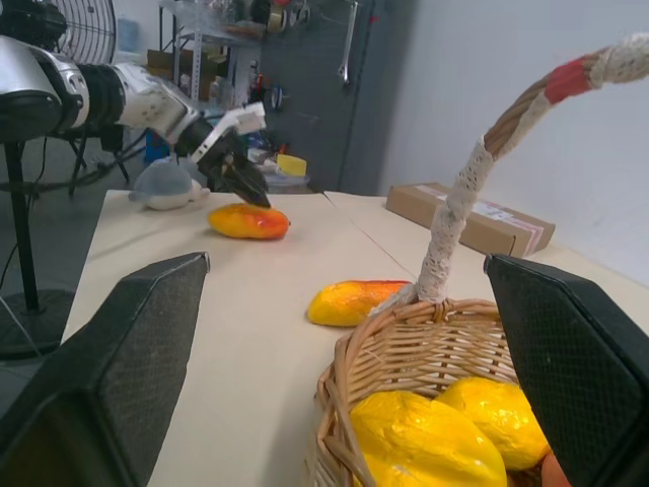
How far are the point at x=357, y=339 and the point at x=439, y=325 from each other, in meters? 0.080 meters
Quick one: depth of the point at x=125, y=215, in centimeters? 57.0 centimeters
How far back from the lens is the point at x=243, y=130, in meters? 0.494 meters
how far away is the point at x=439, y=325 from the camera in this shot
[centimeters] 26.7 centimeters
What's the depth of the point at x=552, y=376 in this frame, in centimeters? 7.3 centimeters
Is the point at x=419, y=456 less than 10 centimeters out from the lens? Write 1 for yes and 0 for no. 0
